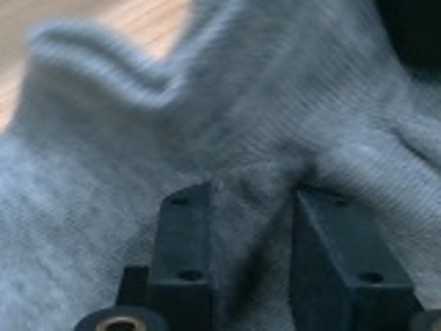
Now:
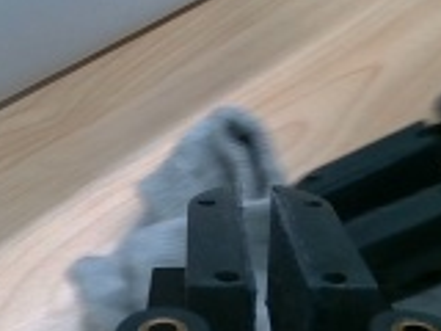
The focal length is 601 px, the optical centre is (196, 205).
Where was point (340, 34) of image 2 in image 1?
out of view
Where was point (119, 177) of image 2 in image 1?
out of view
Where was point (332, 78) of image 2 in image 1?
out of view
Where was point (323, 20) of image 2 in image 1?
out of view
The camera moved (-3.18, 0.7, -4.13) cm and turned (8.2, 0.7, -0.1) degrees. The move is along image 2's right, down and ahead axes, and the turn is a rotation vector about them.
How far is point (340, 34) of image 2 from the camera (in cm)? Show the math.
In image 1: out of view, so can't triangulate
Depth: about 24.0 cm
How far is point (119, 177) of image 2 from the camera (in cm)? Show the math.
In image 1: out of view, so can't triangulate
Depth: about 17.6 cm
